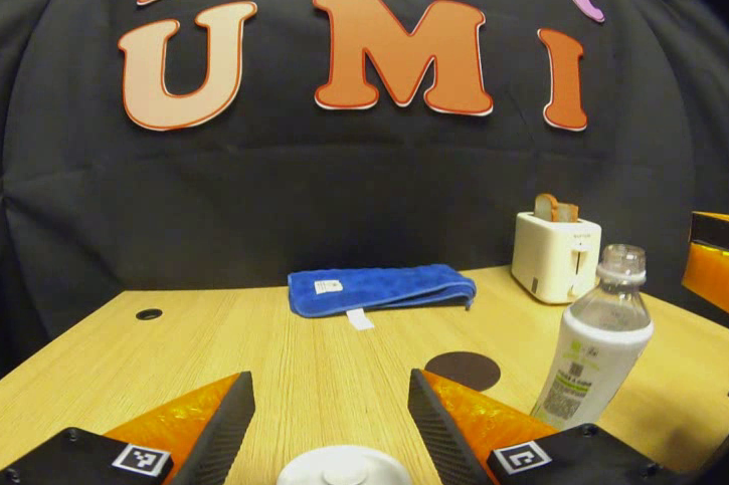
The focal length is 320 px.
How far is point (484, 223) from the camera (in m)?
0.646
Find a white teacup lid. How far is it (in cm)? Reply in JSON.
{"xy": [341, 484], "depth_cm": 14.0}
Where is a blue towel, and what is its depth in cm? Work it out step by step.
Position in the image: (328, 290)
Endpoints: (288, 295), (473, 283)
Size in pixels = sqrt((473 - 288)**2 + (295 - 283)**2) = 185 px
True size ~ 34.5 cm
Distance = focal length * true size / size in pixels = 320 * 34.5 / 185 = 59.7 cm
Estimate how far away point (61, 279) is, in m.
0.588
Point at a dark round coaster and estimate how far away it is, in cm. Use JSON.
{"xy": [471, 369], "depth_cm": 33.7}
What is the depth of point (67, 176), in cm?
54.3
